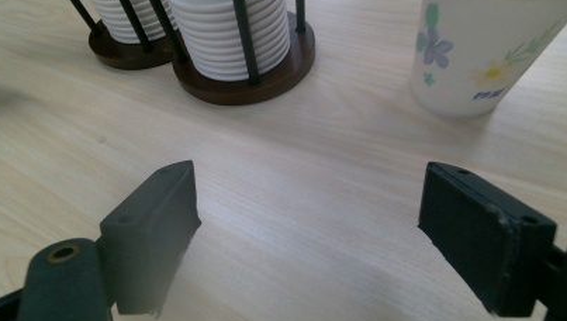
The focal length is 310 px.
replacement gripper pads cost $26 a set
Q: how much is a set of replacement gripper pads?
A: $26 a set
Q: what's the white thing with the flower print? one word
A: Cup
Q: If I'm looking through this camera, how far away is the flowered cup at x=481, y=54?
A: Approximately 14.1 cm
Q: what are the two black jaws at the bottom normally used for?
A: gripping objects
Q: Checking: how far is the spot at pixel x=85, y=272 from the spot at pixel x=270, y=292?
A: Approximately 9.5 cm
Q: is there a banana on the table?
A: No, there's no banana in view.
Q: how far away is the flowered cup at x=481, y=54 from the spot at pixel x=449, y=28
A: Approximately 1.9 cm
